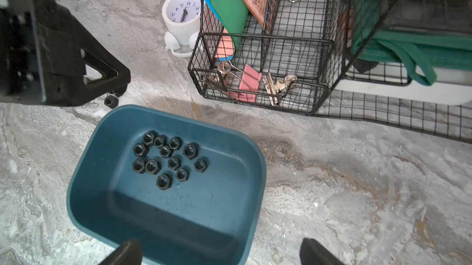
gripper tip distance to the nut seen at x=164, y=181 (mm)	206
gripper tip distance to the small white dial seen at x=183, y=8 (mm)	399
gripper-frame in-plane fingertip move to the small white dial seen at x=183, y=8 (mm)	left 78, up 161
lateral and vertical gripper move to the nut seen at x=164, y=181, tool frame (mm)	left 93, down 80
